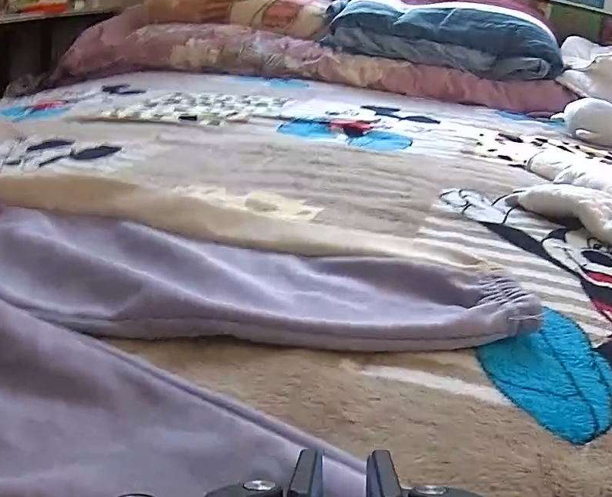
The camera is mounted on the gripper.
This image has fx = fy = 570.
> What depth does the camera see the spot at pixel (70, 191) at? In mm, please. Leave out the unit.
421
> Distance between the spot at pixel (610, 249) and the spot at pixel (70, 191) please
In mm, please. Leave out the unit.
436
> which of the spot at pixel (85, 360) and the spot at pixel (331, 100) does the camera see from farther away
spot at pixel (331, 100)
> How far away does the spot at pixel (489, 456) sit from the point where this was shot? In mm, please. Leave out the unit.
208
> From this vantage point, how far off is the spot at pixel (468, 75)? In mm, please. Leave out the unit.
1251
